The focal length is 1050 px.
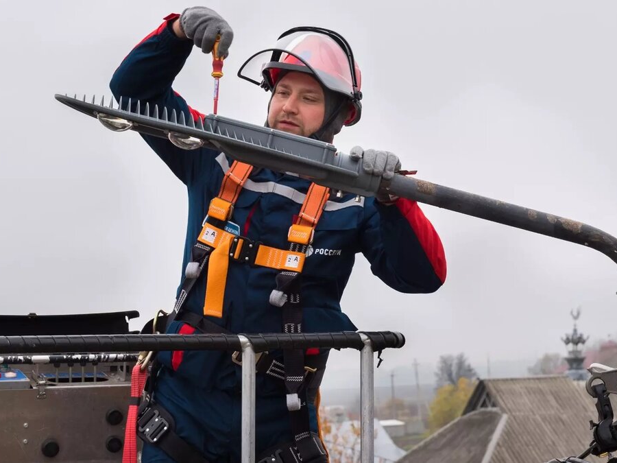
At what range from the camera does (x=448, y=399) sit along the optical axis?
78363 millimetres

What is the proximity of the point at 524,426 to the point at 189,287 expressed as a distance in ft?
115

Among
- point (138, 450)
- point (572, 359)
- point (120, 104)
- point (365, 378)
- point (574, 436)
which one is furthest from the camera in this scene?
point (572, 359)

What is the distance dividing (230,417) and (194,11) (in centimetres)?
144

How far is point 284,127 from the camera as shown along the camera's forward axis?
13.3 feet

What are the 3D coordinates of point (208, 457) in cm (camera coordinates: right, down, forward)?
(-36, 82, 379)

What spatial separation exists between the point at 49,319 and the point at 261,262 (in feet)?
4.34

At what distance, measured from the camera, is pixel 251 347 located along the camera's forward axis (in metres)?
3.35

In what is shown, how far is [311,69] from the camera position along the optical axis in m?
4.00

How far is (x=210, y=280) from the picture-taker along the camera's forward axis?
149 inches

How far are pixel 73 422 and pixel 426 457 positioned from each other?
3516 centimetres

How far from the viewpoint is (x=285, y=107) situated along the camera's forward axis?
404 cm

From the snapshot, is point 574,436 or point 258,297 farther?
point 574,436

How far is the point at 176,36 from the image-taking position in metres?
3.78

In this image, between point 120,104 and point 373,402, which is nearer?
point 120,104

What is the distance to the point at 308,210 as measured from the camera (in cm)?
386

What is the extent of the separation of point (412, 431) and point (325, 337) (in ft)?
221

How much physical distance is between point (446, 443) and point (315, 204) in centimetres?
3695

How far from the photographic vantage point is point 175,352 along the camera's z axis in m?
3.80

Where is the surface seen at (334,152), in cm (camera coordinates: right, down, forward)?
(8, -24, 317)

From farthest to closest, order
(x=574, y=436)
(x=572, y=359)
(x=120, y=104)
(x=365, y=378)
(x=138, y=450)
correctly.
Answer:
(x=572, y=359), (x=574, y=436), (x=138, y=450), (x=365, y=378), (x=120, y=104)

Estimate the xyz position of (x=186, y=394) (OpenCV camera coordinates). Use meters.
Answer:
(-0.45, 0.60, 3.83)
